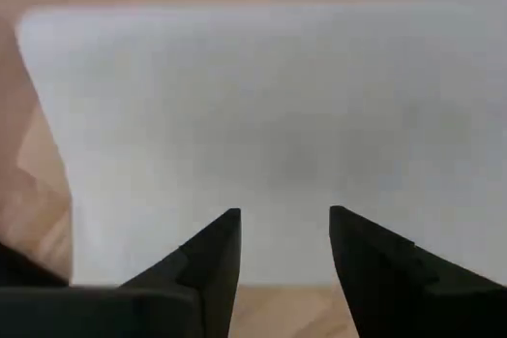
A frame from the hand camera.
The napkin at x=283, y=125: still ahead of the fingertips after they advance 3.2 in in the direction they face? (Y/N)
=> N
